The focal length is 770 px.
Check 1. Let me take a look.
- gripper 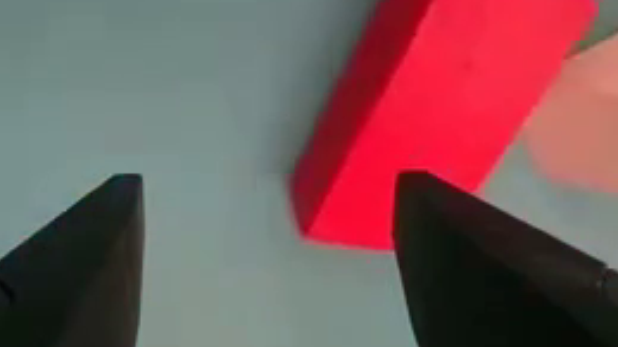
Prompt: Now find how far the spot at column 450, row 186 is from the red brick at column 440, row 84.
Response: 38 mm

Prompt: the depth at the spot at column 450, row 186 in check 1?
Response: 105 mm

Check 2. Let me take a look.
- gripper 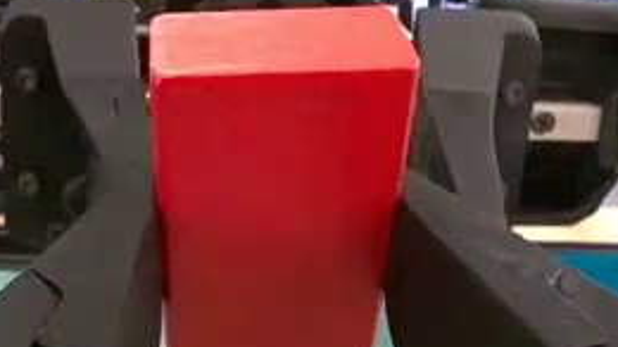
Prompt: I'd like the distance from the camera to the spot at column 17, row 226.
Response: 174 mm

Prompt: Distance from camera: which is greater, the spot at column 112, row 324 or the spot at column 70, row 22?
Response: The spot at column 70, row 22

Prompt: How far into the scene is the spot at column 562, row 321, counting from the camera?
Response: 70 mm

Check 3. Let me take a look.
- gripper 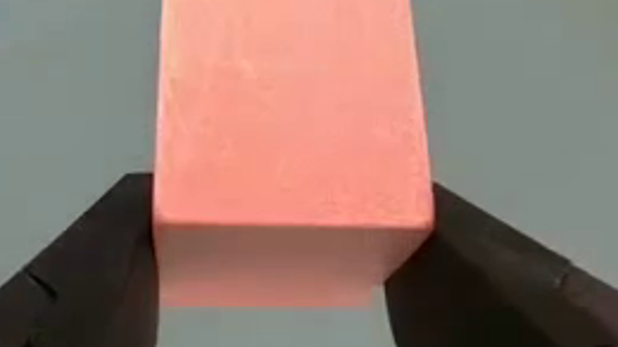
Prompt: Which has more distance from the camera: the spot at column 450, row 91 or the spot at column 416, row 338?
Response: The spot at column 450, row 91

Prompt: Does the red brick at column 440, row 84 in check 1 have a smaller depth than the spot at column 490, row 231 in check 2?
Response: No

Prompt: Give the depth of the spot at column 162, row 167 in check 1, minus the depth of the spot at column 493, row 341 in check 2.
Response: 88 mm

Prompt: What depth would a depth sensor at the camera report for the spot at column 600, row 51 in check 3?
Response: 243 mm

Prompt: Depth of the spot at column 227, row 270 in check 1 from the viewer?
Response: 189 mm

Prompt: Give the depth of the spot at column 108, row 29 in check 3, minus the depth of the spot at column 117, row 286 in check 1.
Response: 165 mm

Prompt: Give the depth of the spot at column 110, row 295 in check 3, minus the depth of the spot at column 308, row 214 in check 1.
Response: -92 mm

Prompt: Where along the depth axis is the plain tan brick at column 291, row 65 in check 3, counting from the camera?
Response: 86 mm

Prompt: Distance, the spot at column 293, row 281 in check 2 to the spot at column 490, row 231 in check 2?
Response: 25 mm

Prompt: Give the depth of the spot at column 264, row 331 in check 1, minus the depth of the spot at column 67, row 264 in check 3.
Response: 133 mm

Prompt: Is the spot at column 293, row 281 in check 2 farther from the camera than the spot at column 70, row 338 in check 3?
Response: Yes

